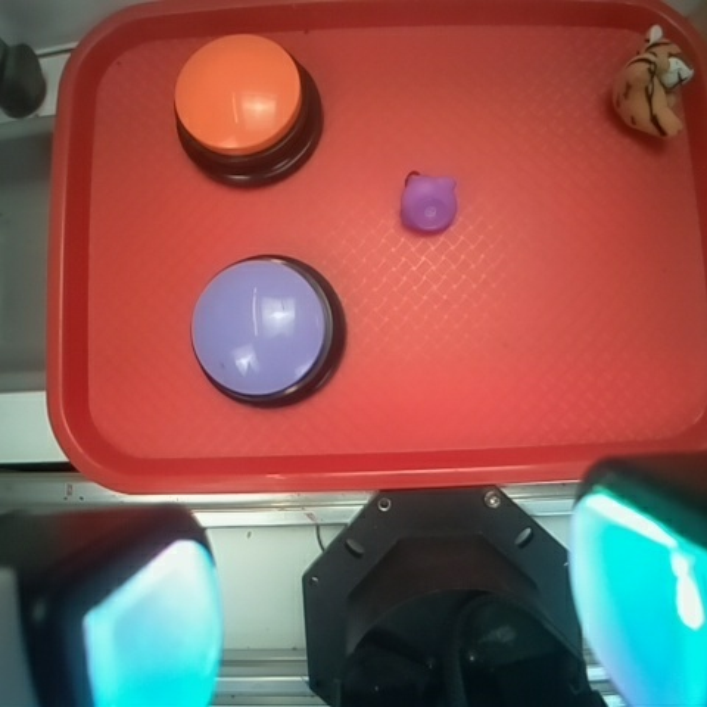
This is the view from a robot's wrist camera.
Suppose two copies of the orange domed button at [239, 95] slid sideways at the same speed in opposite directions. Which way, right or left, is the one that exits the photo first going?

Left.

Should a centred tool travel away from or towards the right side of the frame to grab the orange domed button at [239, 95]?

Away from.

